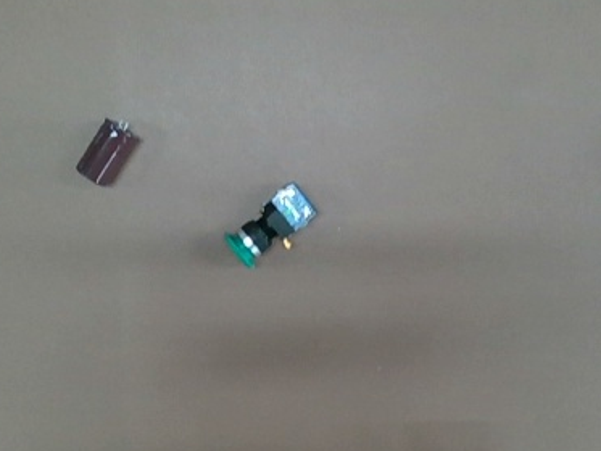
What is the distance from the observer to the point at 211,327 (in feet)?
1.846

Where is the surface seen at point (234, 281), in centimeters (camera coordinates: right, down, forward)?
(-5.9, 5.0, 55.9)

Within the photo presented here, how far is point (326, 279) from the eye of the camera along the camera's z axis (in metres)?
0.561

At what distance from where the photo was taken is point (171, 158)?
546 millimetres

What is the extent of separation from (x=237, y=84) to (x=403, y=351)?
0.923ft

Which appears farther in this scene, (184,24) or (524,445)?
(524,445)

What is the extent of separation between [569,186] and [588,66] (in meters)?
0.103

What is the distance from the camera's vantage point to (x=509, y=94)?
1.805ft

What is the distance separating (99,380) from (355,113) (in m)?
0.335

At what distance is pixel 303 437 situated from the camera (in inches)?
22.68

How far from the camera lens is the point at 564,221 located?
0.563 m

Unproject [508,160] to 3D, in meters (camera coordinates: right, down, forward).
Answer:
(0.183, -0.057, 0.556)

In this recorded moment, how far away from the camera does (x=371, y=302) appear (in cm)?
56.5

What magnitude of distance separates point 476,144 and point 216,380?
1.035 ft

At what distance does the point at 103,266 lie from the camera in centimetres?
55.4

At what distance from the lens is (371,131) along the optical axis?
549 mm

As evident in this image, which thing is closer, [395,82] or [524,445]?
[395,82]

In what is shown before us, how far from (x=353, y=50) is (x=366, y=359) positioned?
27.4 centimetres

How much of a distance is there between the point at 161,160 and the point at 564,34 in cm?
36.3

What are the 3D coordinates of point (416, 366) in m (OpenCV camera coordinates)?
(0.107, 0.131, 0.573)
